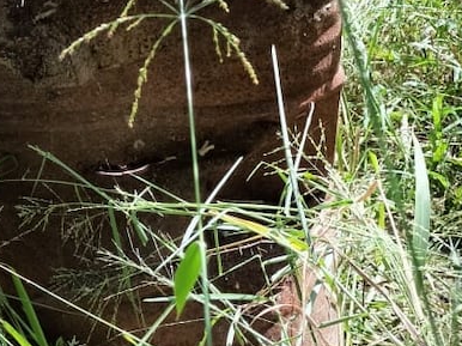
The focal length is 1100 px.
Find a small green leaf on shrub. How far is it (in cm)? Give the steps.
Location: (188, 274)
Endpoints: (176, 315), (196, 242)
Size in pixels = √((196 - 176)² + (315 - 242)²) = 76 px
True size ≈ 6.0 cm
Depth = focal length · true size / size in pixels = 1100 · 6.0 / 76 = 86.8 cm
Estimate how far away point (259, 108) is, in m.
1.24
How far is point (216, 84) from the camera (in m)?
1.20
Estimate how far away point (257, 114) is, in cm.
124.0
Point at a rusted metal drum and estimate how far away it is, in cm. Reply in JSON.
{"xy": [135, 85], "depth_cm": 117.4}
